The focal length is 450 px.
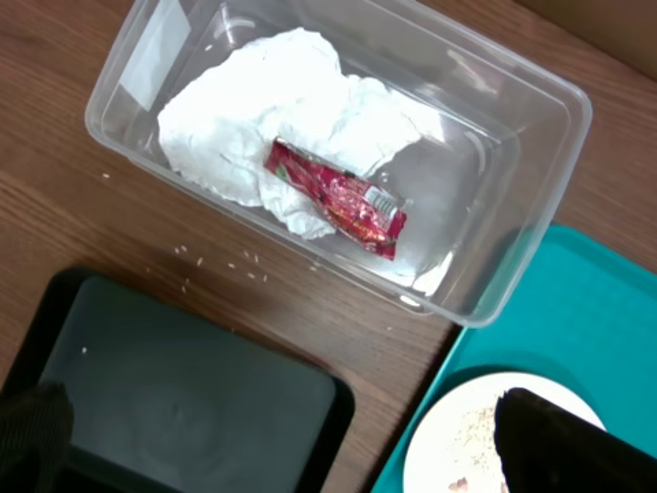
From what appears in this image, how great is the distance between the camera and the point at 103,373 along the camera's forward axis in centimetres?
37.7

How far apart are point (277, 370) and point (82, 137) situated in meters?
0.276

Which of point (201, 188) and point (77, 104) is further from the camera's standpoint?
point (77, 104)

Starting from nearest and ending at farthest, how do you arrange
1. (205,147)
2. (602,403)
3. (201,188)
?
(201,188), (205,147), (602,403)

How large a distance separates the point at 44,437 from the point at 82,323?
1.117ft

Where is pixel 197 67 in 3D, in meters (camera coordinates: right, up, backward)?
(-0.117, 0.160, -0.388)

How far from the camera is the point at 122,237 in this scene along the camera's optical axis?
38.7 cm

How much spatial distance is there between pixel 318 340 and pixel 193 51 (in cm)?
28.2

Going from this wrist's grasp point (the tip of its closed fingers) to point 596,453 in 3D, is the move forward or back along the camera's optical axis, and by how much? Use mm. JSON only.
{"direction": "back", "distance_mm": 24}

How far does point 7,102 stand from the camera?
1.242 feet

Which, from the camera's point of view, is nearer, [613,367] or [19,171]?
[19,171]

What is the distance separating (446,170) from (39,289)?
0.387m

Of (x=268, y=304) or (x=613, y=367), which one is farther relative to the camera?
(x=613, y=367)

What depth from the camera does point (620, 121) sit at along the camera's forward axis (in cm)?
44.9

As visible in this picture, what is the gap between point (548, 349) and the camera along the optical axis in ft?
1.407

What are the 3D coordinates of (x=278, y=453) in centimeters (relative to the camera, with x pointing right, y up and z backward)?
(-4.5, -18.6, -39.5)

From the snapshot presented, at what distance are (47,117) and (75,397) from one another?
0.838ft

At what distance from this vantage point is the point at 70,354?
1.227 ft

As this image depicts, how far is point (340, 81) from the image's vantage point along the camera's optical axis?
0.386 meters

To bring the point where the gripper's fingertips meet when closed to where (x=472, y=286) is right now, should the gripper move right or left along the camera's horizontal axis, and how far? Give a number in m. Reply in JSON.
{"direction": "right", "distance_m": 0.123}

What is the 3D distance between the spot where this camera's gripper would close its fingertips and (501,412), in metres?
0.047

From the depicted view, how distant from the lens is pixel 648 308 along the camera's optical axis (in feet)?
1.450

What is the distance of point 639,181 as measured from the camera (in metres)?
0.449

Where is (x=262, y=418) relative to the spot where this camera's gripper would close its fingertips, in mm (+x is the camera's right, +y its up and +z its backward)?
(-50, -120, -299)

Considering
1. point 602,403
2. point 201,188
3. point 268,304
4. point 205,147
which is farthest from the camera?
point 602,403

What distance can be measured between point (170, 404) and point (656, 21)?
52.2 cm

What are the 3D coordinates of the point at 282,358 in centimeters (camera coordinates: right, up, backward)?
(-4.2, -10.0, -39.7)
